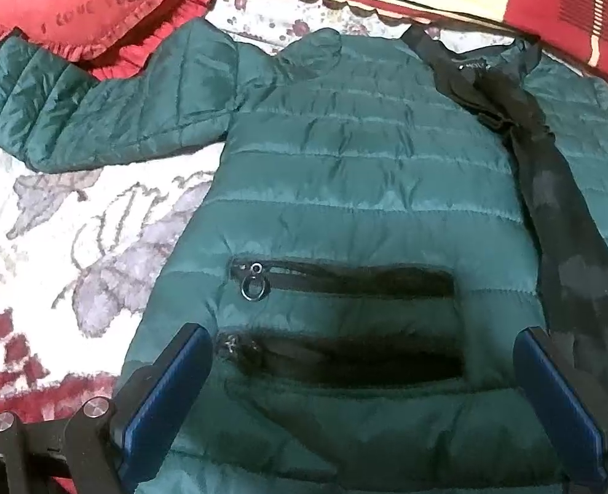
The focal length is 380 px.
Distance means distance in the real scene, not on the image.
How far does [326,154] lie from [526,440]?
20.4 cm

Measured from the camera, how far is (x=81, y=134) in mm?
340

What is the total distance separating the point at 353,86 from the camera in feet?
1.042

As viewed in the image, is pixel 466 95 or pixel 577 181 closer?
pixel 577 181

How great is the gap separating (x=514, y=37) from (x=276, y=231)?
417mm

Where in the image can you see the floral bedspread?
(28, 245)

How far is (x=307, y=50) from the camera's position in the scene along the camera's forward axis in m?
0.382

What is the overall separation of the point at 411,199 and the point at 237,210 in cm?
10.1

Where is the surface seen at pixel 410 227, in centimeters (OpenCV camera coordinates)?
(5.8, -1.1, 20.0)

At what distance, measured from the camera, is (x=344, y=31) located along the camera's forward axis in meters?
0.426

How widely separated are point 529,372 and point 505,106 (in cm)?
30.2

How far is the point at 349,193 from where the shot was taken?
0.221 meters

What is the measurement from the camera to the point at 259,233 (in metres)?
0.208

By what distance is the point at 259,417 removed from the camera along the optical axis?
15.1 cm

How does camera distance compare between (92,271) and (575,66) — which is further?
(575,66)

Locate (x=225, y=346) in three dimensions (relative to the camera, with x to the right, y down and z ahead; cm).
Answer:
(-3.7, 4.6, 17.2)

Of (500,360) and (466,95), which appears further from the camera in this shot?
(466,95)

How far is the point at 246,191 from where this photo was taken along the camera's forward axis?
0.748ft

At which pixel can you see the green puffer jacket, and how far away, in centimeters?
[367, 197], 21.7 centimeters
